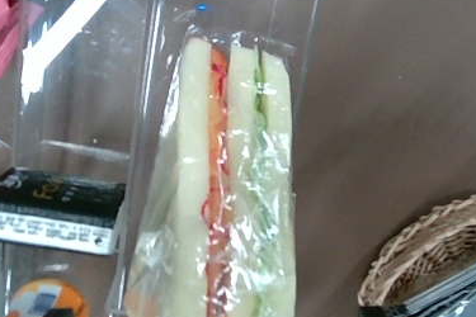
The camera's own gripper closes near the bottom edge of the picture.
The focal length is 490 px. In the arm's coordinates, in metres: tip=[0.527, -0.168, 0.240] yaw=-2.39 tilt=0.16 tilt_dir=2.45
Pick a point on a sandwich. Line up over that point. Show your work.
Sandwich: pixel (221, 258)
Spot straight below the gripper: (222, 286)
Offset right in the image ≈ 0.000 m
Offset up in the image ≈ 0.007 m
Image right, in the arm's axes = (cos(yaw), sin(yaw)) = (cos(-2.39), sin(-2.39)) = (-0.731, -0.683)
Image up, in the arm's axes = (-sin(yaw), cos(yaw)) = (0.683, -0.731)
Move = offset right · image right + offset up · image up = 0.000 · (-0.731, -0.683) + 0.007 · (0.683, -0.731) = (0.005, -0.005) m
Goal = tip + move = (0.527, -0.168) + (0.005, -0.005) = (0.532, -0.173) m
Length of the move = √(0.005² + (-0.005)²) = 0.007 m
Already lined up (within 0.02 m)? 0.007 < 0.02, so yes
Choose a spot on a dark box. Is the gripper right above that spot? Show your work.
Dark box: pixel (50, 211)
Spot straight below the gripper: (222, 286)
Offset right in the image ≈ -0.095 m
Offset up in the image ≈ -0.010 m (measured parallel to the ground, though from here the point appears above the landing spot)
Image right, in the arm's axes = (cos(yaw), sin(yaw)) = (cos(-2.39), sin(-2.39)) = (-0.731, -0.683)
Image up, in the arm's axes = (-sin(yaw), cos(yaw)) = (0.683, -0.731)
Move = offset right · image right + offset up · image up = -0.095 · (-0.731, -0.683) + (-0.010) · (0.683, -0.731) = (0.063, 0.072) m
Goal = tip + move = (0.527, -0.168) + (0.063, 0.072) = (0.590, -0.096) m
Length of the move = √(0.063² + 0.072²) = 0.096 m
Lined up (within 0.02 m)? 0.096 ≥ 0.02, so no
